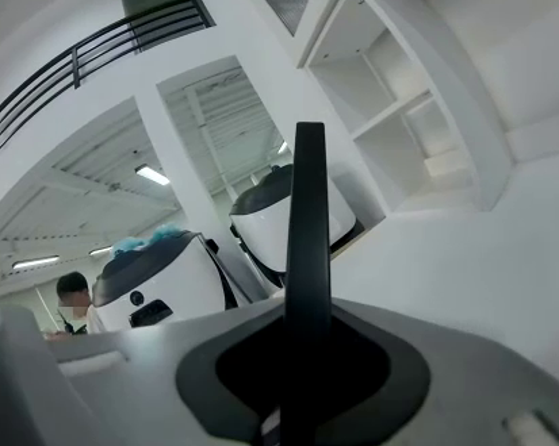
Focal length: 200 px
Is point x=199, y=179 out past 2.2 m from the camera? (yes/no)
=> No.
Quick one: depth of point x=429, y=66 (m)?
=> 0.22
How far is point x=127, y=212 from me, looking through this camera (m)?
=> 4.30
Point x=180, y=54 vs point x=226, y=273: how much deeper into the scene is the first (m)?
=> 0.35
how far away is point x=429, y=66 from point x=228, y=34
Report lengths in m.
=> 2.00
Are the camera and point x=272, y=143 separated by more than 3 m? (yes/no)
=> Yes.
